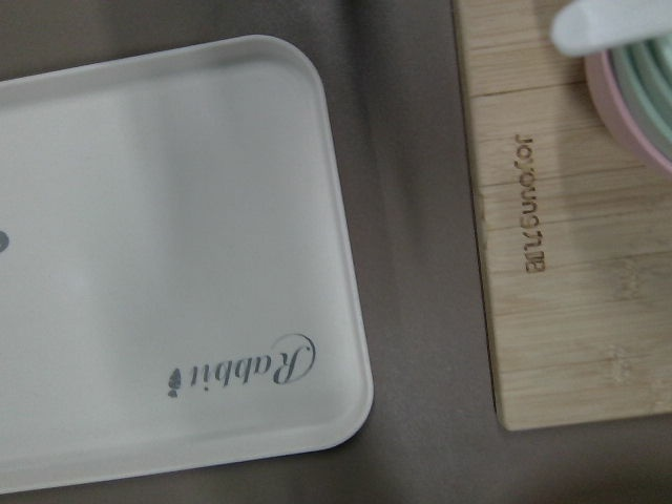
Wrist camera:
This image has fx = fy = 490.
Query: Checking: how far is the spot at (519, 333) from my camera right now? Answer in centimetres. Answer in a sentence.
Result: The depth is 25 centimeters.
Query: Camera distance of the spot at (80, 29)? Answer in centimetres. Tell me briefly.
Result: 26 centimeters from the camera.
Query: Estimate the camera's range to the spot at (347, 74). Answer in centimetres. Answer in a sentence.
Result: I'd say 26 centimeters.
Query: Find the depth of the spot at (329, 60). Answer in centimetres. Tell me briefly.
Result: Roughly 26 centimeters from the viewpoint.
